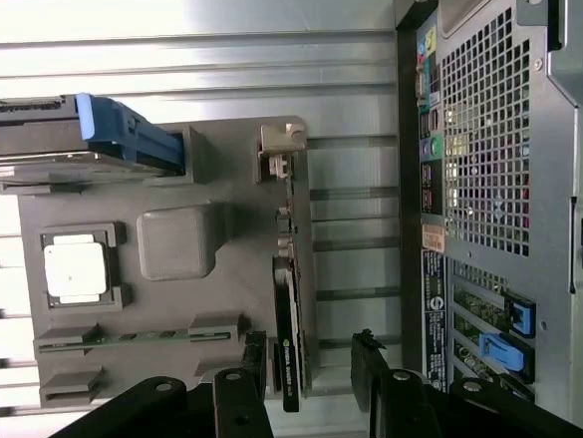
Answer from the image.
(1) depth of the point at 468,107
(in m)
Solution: 0.213 metres
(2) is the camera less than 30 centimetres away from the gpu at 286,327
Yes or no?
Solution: yes
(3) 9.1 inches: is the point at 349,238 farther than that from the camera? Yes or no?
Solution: yes
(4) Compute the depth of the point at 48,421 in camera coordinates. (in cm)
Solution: 31.1 centimetres
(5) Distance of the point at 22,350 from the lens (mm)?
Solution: 307 millimetres
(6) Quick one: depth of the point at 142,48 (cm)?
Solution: 29.4 centimetres
